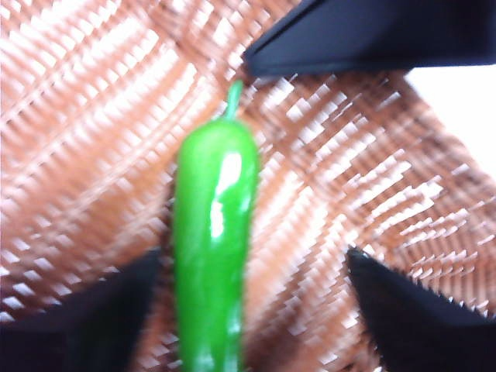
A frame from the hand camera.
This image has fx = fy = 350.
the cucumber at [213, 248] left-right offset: 1.4 cm left
